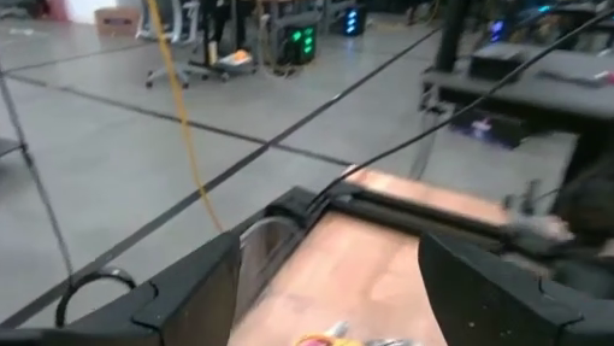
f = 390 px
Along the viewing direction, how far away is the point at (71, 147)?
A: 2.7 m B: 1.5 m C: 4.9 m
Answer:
A
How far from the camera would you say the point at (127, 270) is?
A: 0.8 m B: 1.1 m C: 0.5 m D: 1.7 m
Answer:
D
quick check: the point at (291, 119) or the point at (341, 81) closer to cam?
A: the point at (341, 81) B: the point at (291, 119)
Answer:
B
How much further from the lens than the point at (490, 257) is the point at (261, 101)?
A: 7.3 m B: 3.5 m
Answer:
B
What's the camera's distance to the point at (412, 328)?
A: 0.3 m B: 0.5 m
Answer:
B
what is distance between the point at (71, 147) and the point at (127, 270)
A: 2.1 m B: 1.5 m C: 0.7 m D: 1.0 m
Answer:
B
